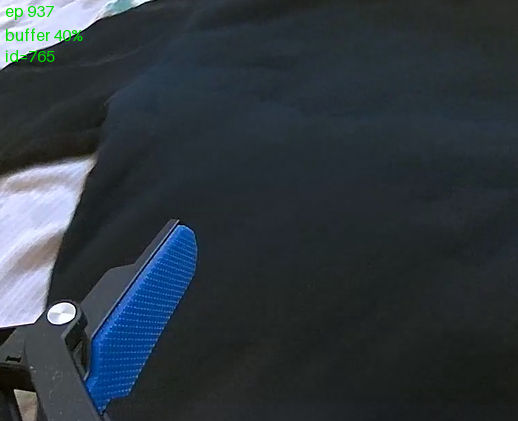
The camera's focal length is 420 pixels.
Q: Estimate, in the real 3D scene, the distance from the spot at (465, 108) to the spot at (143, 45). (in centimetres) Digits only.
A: 23.6
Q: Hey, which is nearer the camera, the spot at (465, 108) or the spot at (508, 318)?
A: spot at (508, 318)
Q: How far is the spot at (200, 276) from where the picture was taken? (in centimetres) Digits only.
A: 20.0
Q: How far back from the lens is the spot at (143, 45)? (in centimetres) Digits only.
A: 29.9
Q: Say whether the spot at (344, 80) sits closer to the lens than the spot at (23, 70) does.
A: yep
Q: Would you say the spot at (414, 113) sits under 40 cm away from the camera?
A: yep
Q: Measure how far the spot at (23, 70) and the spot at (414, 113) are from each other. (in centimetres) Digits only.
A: 30.8
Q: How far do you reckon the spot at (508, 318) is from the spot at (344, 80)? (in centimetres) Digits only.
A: 16.8
